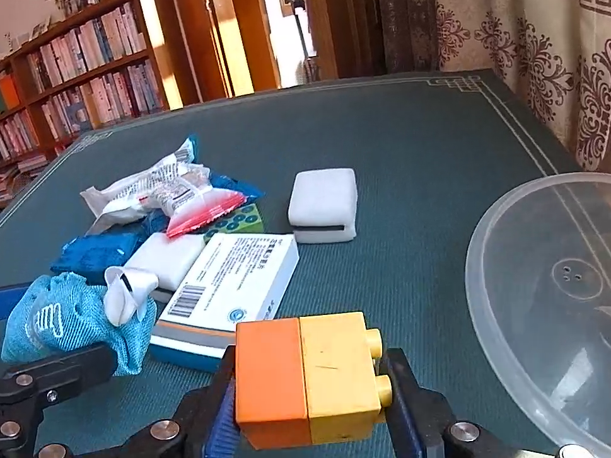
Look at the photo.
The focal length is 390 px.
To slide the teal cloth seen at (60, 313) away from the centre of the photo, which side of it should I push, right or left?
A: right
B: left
A: right

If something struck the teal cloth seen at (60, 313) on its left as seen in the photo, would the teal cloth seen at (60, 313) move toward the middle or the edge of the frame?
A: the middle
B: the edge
A: the middle

